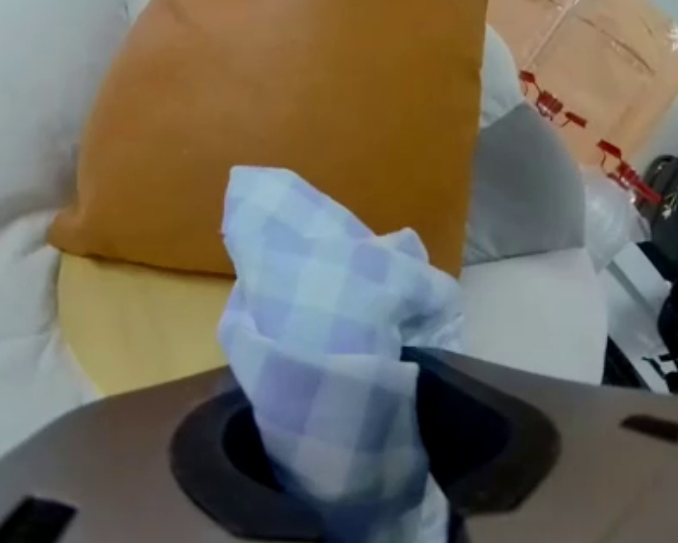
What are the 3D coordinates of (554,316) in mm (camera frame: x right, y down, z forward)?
(266, 68, 270)

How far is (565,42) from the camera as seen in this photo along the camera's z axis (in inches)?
15.51

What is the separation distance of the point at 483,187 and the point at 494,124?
11.8 cm

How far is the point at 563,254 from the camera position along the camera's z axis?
0.319 meters

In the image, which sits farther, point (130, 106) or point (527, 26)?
point (527, 26)

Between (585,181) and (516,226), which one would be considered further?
(585,181)

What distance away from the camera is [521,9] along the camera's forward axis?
0.408 metres

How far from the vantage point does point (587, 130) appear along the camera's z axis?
393 millimetres

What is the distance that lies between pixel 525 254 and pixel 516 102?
0.860 ft

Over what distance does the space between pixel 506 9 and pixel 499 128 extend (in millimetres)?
602

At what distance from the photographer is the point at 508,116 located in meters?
0.323

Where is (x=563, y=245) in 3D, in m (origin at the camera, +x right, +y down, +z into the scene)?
(0.347, -0.026, 0.322)

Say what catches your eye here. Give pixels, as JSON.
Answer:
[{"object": "orange cushion", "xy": [306, 35]}, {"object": "cloth", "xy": [323, 343]}]

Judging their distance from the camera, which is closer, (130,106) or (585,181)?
(130,106)

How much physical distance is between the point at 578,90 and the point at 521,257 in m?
0.655

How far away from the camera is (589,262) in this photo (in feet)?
1.006

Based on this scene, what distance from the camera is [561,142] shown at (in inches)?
12.76

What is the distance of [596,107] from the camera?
0.441 metres
